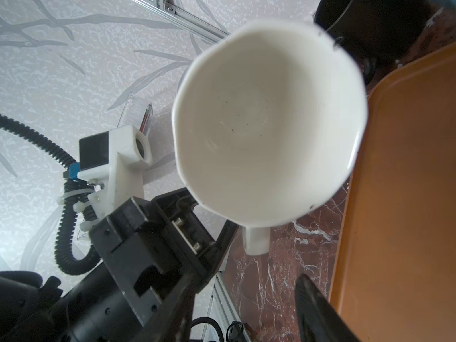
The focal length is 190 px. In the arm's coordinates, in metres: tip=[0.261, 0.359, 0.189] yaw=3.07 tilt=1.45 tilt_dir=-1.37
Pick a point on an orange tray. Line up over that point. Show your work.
Orange tray: pixel (428, 274)
Spot straight below the gripper: (452, 314)
Offset right in the picture ≈ 0.001 m
Offset up in the picture ≈ 0.026 m
Picture right, in the arm's axes = (cos(yaw), sin(yaw)) = (cos(3.07), sin(3.07)) = (-0.997, 0.072)
Picture up, in the arm's axes = (-sin(yaw), cos(yaw)) = (-0.072, -0.997)
Move = offset right * picture right + offset up * picture up = 0.001 * (-0.997, 0.072) + 0.026 * (-0.072, -0.997) = (-0.003, -0.026) m
Goal = tip + move = (0.261, 0.359) + (-0.003, -0.026) = (0.258, 0.333) m
Distance to move = sqrt((-0.003)^2 + (-0.026)^2) = 0.026 m
Already lined up (within 0.02 m)? 0.026 >= 0.02, so no
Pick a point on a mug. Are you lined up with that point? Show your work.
Mug: pixel (375, 27)
Spot straight below the gripper: (452, 314)
Offset right in the picture ≈ 0.118 m (measured parallel to the ground, though from here the point appears left of the landing spot)
Offset up in the picture ≈ 0.224 m
Picture right, in the arm's axes = (cos(yaw), sin(yaw)) = (cos(3.07), sin(3.07)) = (-0.997, 0.072)
Picture up, in the arm's axes = (-sin(yaw), cos(yaw)) = (-0.072, -0.997)
Move = offset right * picture right + offset up * picture up = 0.118 * (-0.997, 0.072) + 0.224 * (-0.072, -0.997) = (-0.134, -0.215) m
Goal = tip + move = (0.261, 0.359) + (-0.134, -0.215) = (0.127, 0.144) m
Distance to move = sqrt((-0.134)^2 + (-0.215)^2) = 0.253 m
Lined up (within 0.02 m)? 0.253 >= 0.02, so no
